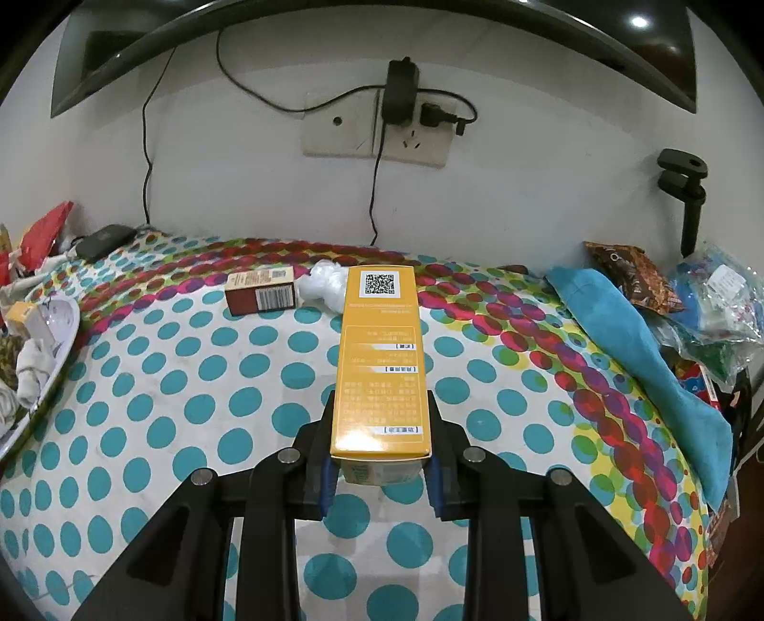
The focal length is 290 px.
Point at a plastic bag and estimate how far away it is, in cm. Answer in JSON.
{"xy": [324, 283], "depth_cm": 23.9}
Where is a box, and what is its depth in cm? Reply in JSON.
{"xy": [380, 423], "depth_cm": 8.6}
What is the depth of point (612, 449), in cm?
15.4
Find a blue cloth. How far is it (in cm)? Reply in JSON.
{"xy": [606, 315], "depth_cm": 23.9}
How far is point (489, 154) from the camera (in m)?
0.283
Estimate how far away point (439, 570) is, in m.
0.102
